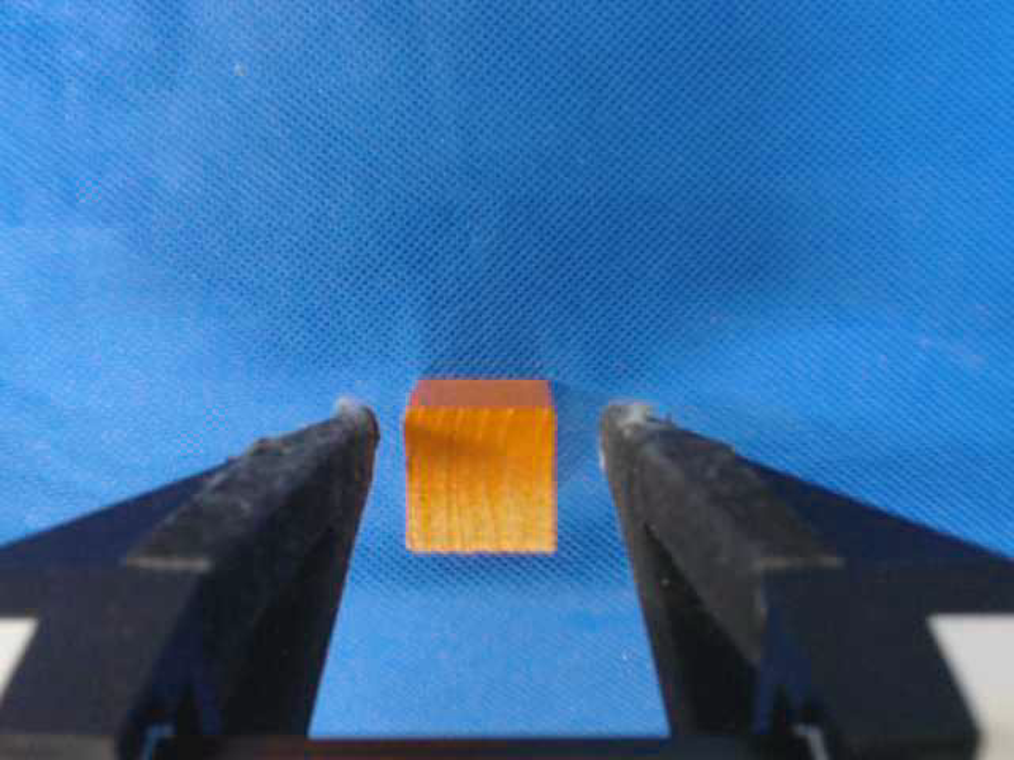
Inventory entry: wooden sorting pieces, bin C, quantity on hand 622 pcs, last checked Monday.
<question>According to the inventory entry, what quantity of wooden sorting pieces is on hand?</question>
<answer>622 pcs</answer>
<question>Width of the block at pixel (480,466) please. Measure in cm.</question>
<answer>2.4 centimetres</answer>
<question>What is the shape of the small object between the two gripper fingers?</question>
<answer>A cube-like block</answer>
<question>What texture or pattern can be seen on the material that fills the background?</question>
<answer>It has a fine, regular pattern of tiny dimples, like a woven or embossed fabric.</answer>
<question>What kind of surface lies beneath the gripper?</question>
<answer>It is a bright blue, fabric-like sheet.</answer>
